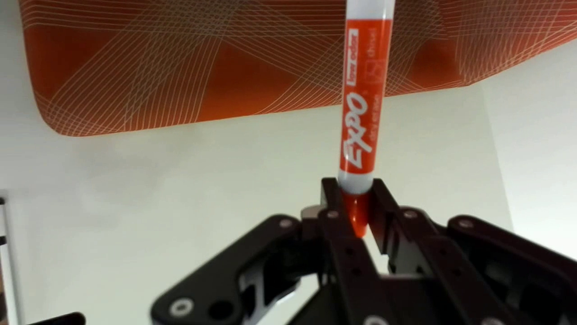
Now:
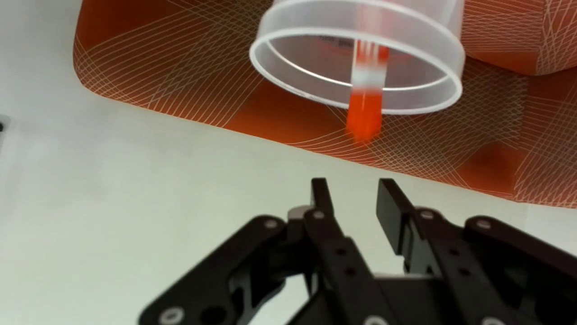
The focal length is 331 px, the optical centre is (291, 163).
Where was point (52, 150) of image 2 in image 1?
[56, 202]
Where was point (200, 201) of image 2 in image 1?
[204, 195]
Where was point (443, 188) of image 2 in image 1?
[404, 100]
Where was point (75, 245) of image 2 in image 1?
[111, 277]
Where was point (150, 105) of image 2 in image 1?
[126, 127]
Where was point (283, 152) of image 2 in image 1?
[257, 124]
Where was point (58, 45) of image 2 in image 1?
[22, 109]
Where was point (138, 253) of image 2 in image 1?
[169, 260]
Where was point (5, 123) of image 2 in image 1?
[5, 196]
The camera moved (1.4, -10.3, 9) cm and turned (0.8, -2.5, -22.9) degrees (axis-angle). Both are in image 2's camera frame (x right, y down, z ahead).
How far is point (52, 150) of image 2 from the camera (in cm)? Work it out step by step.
Match in image 1: (56, 202)
Lens distortion: small
Without the rotation = (56, 202) rotated by (-0.8, 2.5, 22.9) degrees = (79, 116)
Shift in y = 116 - 150 = -34 px
Pixels from centre = 116 - 163 = -47 px
Depth = (focal length · move down - pixels from centre · move ahead) / shift = (331 · (-10.3) - (-47) · 9) / (-34) = (-3409.3 - (-423)) / (-34) = -2986.3 / (-34) = 87.8 cm
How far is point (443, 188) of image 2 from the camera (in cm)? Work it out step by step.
Match in image 1: (404, 100)
Lens distortion: small
Without the rotation = (404, 100) rotated by (-0.8, 2.5, 22.9) degrees = (435, 156)
Shift in y = 156 - 188 = -32 px
Pixels from centre = 156 - 163 = -7 px
Depth = (focal length · move down - pixels from centre · move ahead) / shift = (331 · (-10.3) - (-7) · 9) / (-32) = (-3409.3 - (-63)) / (-32) = -3346.3 / (-32) = 104.6 cm
